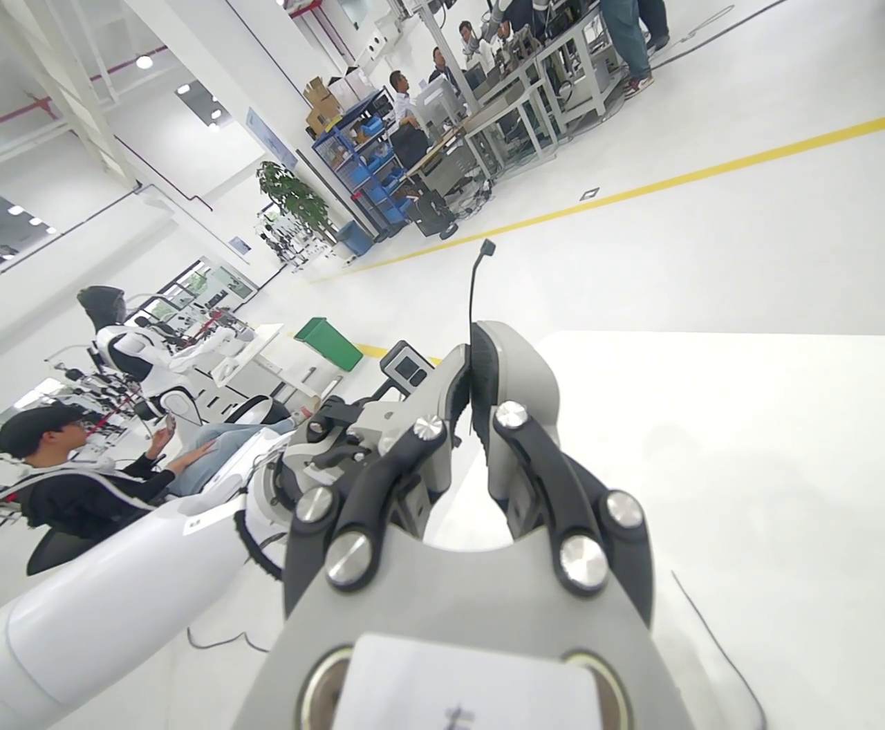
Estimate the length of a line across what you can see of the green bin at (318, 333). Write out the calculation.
Actual size: about 48.6 cm
Opposite edges: (305, 325), (359, 360)
Size in pixels = sqrt((359 - 305)^2 + (360 - 325)^2) = 64 px
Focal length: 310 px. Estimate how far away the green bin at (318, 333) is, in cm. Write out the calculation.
Distance = focal length * actual size / size in pixels = 310 * 48.6 / 64 = 235.4 cm
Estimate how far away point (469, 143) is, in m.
3.60
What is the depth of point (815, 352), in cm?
33.2
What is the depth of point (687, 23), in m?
3.38
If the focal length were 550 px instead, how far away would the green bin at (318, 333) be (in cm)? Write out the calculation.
Distance = focal length * actual size / size in pixels = 550 * 48.6 / 64 = 417.7 cm
